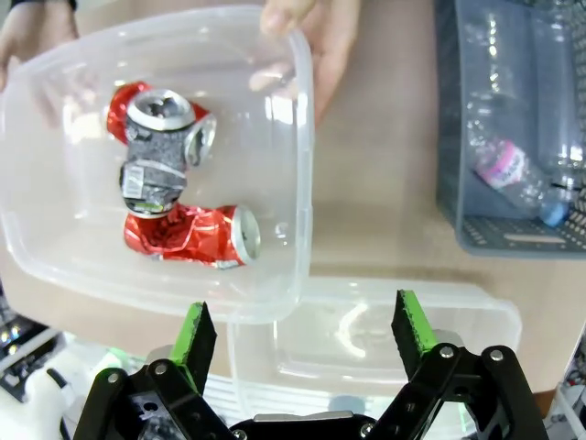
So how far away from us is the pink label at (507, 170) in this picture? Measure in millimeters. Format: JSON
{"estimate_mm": 294}
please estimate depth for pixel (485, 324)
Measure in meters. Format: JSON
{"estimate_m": 0.392}
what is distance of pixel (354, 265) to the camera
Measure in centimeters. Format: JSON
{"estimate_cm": 40.6}
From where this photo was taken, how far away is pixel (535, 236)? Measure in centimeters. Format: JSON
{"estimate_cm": 28.9}
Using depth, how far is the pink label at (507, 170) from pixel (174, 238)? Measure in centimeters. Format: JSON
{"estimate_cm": 32.9}
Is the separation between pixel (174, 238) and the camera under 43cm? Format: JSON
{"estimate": true}
